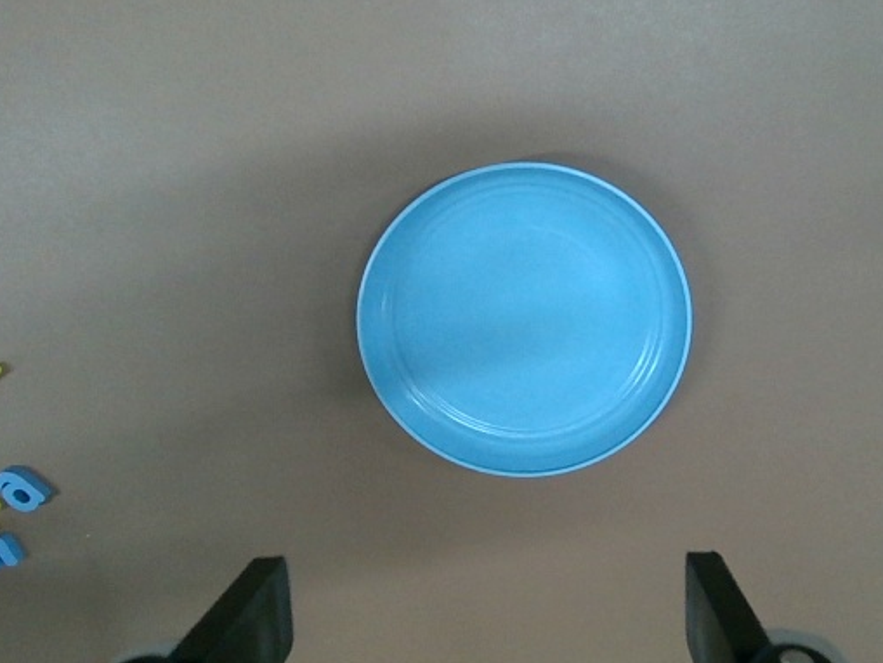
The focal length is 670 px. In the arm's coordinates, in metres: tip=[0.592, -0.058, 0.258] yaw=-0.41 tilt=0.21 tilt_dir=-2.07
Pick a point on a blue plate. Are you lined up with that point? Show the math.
Blue plate: pixel (524, 318)
Going straight down, the gripper lands at: (519, 280)
Error right in the picture: about 0.003 m
Error up in the picture: about -0.024 m
Picture right, in the arm's axes = (cos(yaw), sin(yaw)) = (cos(-0.41), sin(-0.41)) = (0.917, -0.399)
Picture up, in the arm's axes = (-sin(yaw), cos(yaw)) = (0.399, 0.917)
Move = error right * picture right + error up * picture up = 0.003 * (0.917, -0.399) + (-0.024) * (0.399, 0.917) = (-0.007, -0.023) m
Target = tip + move = (0.592, -0.058) + (-0.007, -0.023) = (0.585, -0.081) m
Distance to move = sqrt((-0.007)^2 + (-0.023)^2) = 0.024 m
Lined up (within 0.02 m)? 0.024 >= 0.02, so no
